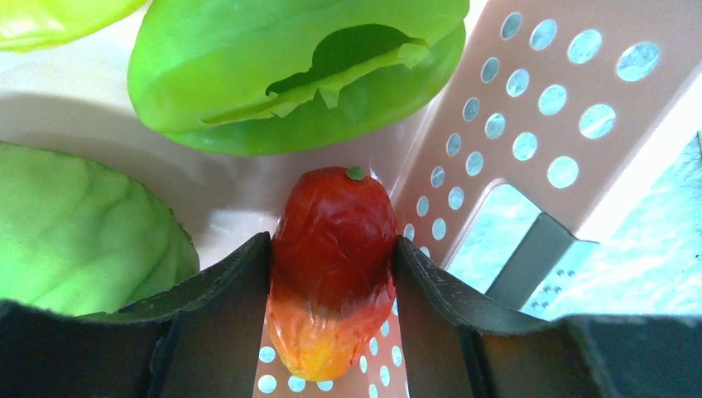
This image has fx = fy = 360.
Point x=589, y=27 farther than point x=150, y=376 by, in cm?
Answer:
The gap is 3.3 centimeters.
Does the gap between the lens and point x=51, y=104 exceed 7 centimeters? Answer yes or no.
Answer:
yes
Please report the distance between the lens and point x=412, y=259. Use cm.
Answer:
11.4 centimeters from the camera.
Please tell me the depth of point x=312, y=94 as seen from the camera. Use cm.
Answer:
Estimated at 9.0 centimeters.
Measure how far point x=584, y=50 and point x=312, y=94 are from each other. Use cm.
Answer:
Close to 7.2 centimeters.
